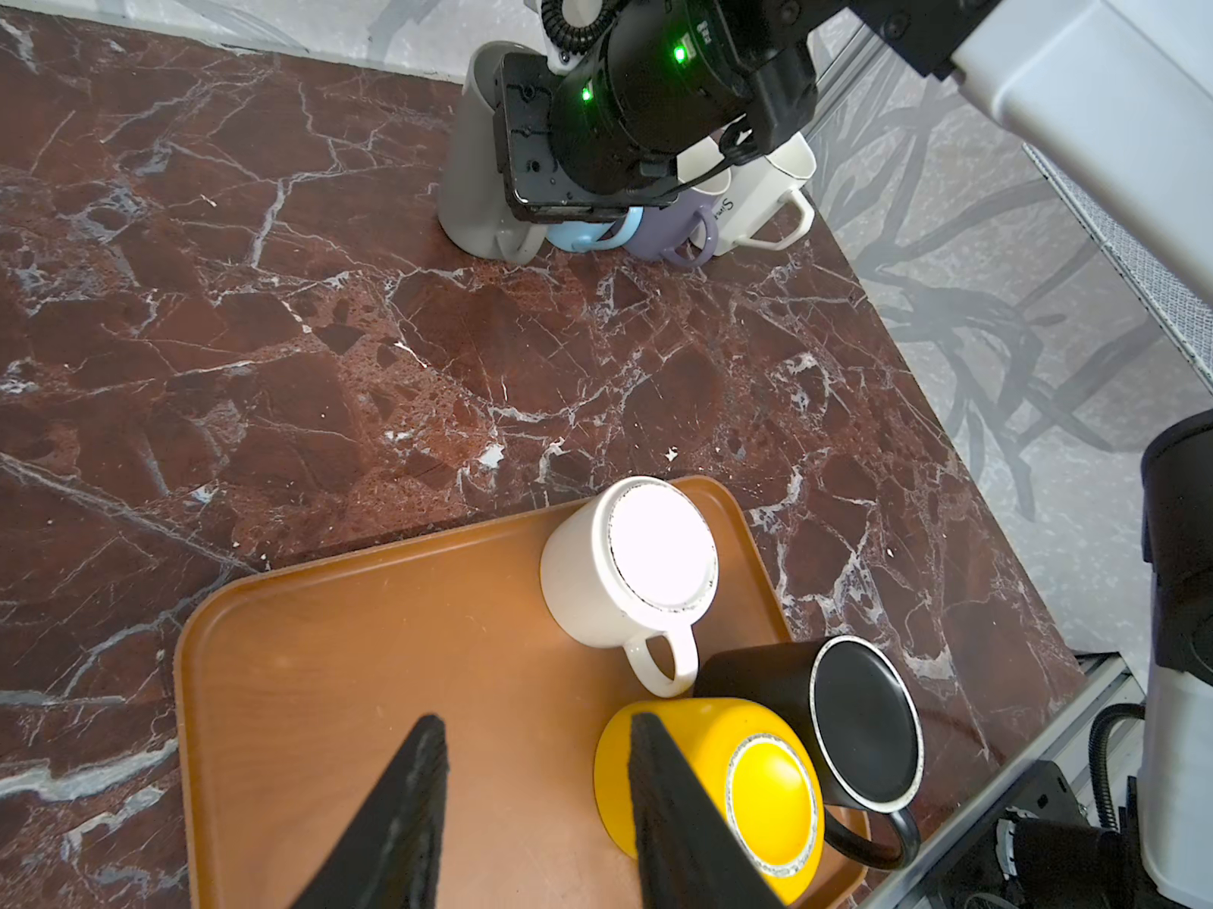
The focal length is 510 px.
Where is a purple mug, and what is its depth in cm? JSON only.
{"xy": [665, 229], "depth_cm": 46.8}
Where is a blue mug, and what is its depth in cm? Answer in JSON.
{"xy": [574, 241], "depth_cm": 45.5}
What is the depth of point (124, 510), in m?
0.269
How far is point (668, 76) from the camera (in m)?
0.190
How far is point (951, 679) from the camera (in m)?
0.449
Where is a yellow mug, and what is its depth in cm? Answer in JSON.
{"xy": [741, 746], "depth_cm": 23.7}
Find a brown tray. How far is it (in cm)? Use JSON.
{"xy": [331, 648], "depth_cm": 27.8}
